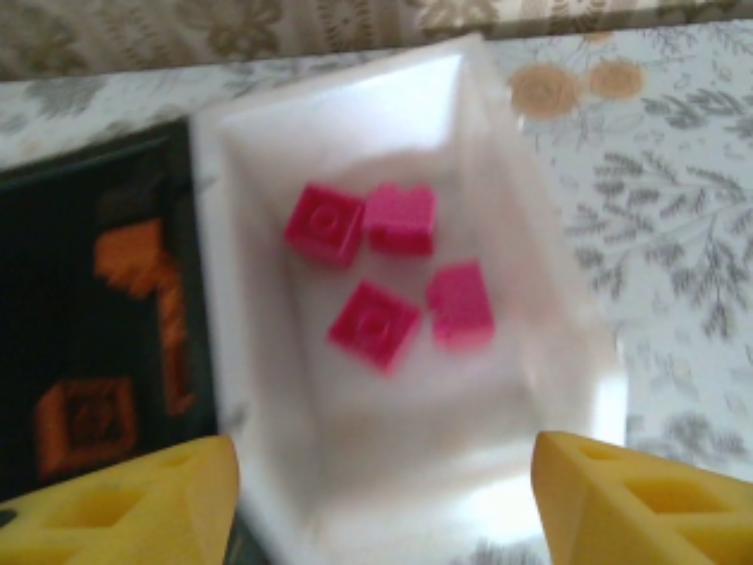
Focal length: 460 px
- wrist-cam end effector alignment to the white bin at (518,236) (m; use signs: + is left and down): -0.051, -0.015
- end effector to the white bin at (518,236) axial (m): 0.091
